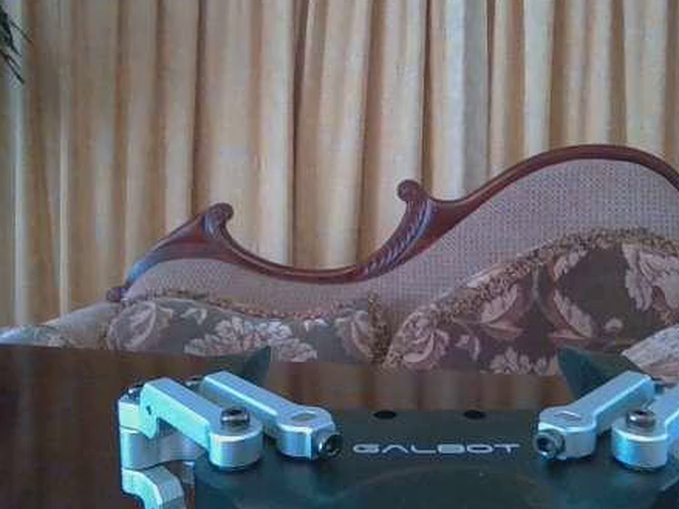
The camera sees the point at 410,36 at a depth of 7 ft.
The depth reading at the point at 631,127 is 7 ft.
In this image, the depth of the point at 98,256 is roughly 8 ft.
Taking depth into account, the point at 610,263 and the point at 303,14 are 5 ft apart.
